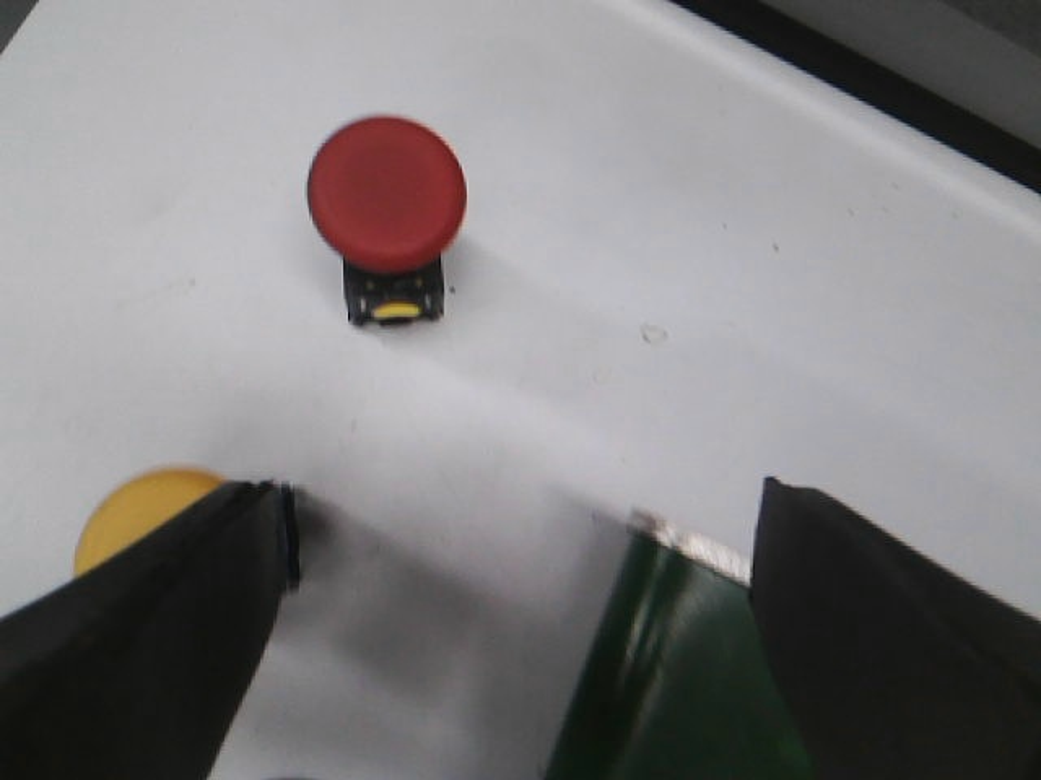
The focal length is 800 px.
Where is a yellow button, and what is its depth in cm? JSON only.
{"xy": [139, 509], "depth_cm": 17.2}
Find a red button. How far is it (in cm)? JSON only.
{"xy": [387, 194], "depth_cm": 19.5}
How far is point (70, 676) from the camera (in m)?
0.065
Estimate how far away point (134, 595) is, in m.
0.077
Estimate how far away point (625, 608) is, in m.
0.191
